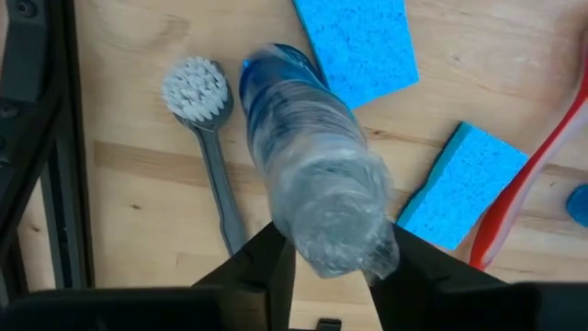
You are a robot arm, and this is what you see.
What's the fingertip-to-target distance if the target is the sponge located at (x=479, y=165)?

190 millimeters

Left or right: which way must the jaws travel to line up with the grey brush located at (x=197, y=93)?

left

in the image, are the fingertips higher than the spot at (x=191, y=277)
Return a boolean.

true

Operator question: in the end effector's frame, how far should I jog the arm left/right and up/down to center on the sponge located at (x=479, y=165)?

right: 137 millimeters / down: 23 millimeters

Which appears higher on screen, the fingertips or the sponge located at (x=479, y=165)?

the sponge located at (x=479, y=165)

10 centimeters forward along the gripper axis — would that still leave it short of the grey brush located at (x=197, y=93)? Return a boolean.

false

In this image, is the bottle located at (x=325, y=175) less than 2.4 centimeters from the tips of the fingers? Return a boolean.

false

